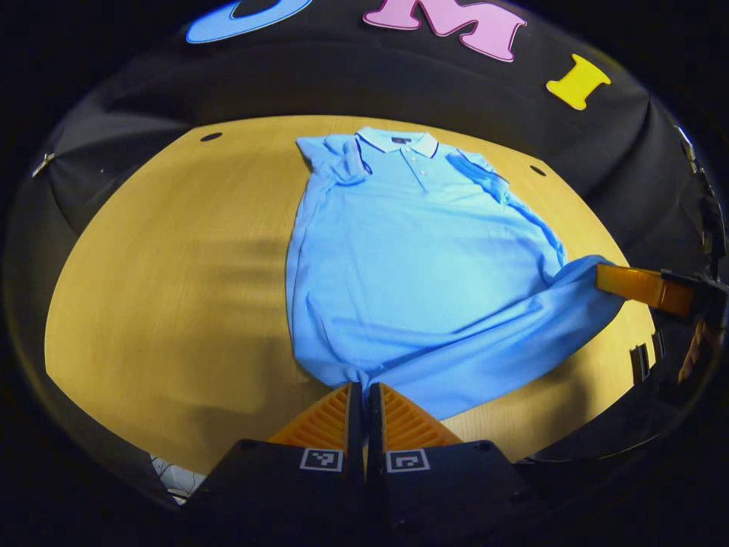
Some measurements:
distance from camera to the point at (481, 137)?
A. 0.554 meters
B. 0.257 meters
A.
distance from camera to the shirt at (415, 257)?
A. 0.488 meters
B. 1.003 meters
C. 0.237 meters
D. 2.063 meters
C.
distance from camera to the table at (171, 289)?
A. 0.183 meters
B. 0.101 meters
A.
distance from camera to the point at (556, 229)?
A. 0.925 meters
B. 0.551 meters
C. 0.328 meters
C.
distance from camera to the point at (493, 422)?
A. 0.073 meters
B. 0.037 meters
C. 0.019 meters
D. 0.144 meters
D.
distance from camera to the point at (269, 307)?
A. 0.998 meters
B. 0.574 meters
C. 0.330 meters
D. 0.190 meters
D.
